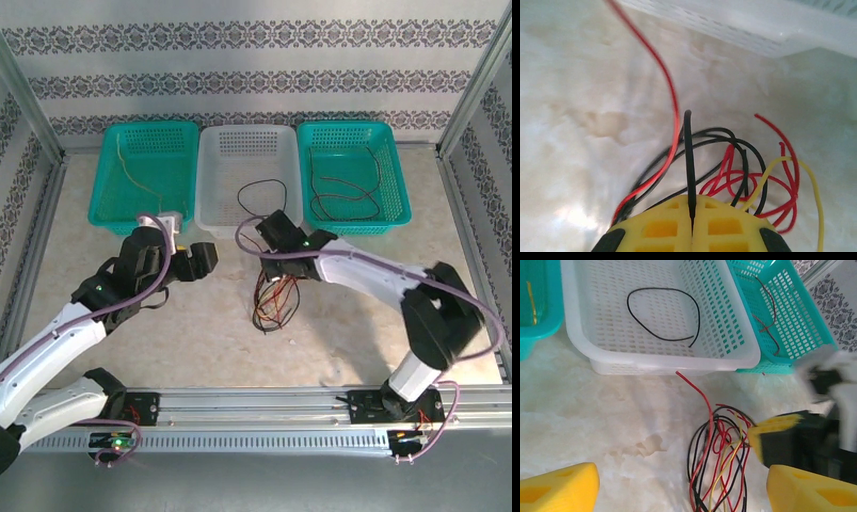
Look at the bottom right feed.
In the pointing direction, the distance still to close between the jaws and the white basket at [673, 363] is 7 inches.
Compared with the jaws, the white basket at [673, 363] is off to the left.
